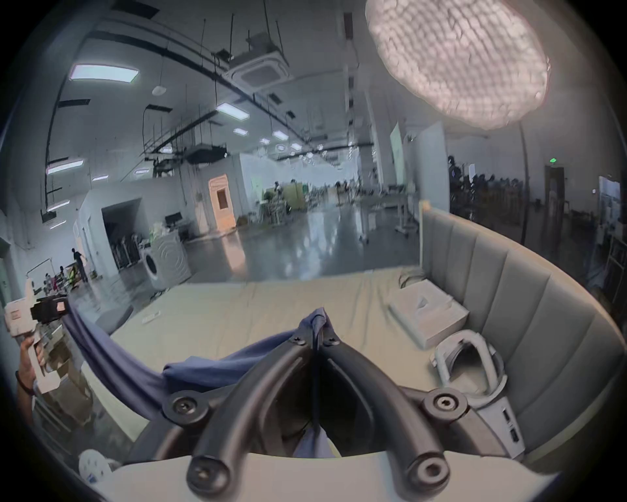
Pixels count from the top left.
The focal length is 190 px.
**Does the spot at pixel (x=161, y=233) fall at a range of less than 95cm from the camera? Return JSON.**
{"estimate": false}

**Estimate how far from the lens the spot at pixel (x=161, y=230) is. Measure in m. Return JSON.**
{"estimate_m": 2.413}

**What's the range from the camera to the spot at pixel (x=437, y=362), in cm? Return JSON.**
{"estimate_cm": 39.8}

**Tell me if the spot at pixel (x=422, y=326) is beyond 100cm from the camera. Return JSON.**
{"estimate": false}

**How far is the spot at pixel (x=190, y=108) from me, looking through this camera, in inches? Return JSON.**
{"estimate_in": 152.3}

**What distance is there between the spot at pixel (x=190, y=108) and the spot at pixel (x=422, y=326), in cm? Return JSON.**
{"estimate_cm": 724.5}

